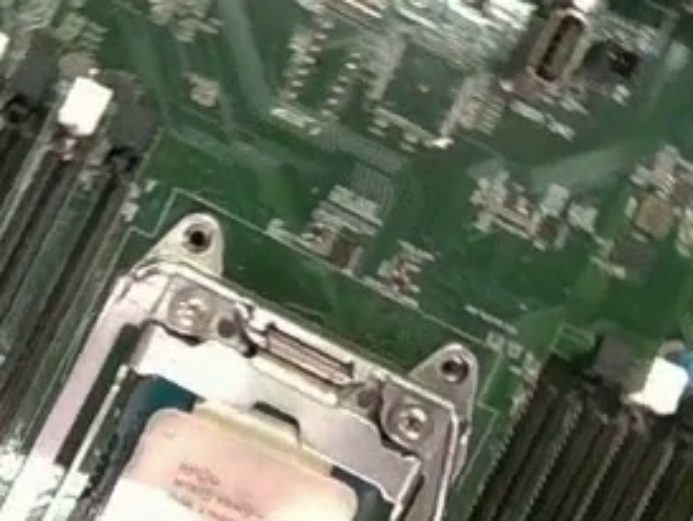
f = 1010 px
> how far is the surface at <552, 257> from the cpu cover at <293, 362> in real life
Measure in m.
~0.055 m
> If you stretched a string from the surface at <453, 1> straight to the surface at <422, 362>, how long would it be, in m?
~0.070 m
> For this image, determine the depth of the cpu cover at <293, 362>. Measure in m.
~0.192 m
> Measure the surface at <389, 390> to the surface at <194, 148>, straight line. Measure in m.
~0.059 m
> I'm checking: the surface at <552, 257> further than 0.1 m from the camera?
yes
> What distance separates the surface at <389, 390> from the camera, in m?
~0.196 m
